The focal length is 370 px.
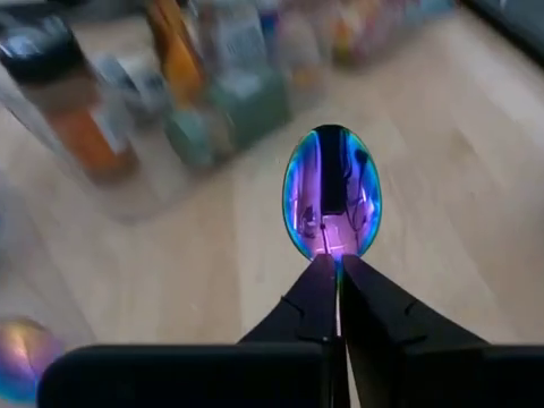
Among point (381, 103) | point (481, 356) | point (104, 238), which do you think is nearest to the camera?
point (481, 356)

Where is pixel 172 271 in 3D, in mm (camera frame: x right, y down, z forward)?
(-62, 42, 235)

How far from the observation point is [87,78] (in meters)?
0.246

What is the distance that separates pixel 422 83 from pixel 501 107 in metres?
0.075

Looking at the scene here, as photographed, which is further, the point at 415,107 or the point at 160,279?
the point at 415,107

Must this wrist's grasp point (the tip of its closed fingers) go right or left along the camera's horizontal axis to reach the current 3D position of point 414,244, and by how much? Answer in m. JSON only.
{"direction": "right", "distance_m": 0.070}

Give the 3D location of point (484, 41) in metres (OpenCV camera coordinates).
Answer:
(0.232, -0.178, 0.380)

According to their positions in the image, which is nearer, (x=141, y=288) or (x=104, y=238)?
(x=141, y=288)

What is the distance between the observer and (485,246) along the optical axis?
21.4 centimetres

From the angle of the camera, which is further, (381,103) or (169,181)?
(381,103)

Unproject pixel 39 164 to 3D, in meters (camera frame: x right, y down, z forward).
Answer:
(-0.199, -0.033, 0.328)

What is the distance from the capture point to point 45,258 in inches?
10.06

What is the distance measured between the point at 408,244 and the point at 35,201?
279 millimetres

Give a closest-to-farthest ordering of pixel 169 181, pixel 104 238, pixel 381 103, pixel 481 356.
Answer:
1. pixel 481 356
2. pixel 104 238
3. pixel 169 181
4. pixel 381 103

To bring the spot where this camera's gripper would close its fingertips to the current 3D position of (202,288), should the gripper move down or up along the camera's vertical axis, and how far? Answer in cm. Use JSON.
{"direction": "down", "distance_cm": 3.2}

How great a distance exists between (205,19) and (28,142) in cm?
20.7

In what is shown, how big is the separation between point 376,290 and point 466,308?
0.146 metres

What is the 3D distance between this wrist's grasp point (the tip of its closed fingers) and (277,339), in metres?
0.052

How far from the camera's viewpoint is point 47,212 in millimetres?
286

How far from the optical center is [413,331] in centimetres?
6.0

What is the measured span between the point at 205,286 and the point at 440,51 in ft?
1.122

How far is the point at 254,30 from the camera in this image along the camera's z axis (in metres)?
0.302

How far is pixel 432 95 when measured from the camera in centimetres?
32.5

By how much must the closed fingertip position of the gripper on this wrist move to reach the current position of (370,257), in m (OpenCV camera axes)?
(0.041, 0.014, 0.113)

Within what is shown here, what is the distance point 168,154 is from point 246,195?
88 millimetres

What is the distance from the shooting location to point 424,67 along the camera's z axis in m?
0.359

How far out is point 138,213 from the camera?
274 millimetres
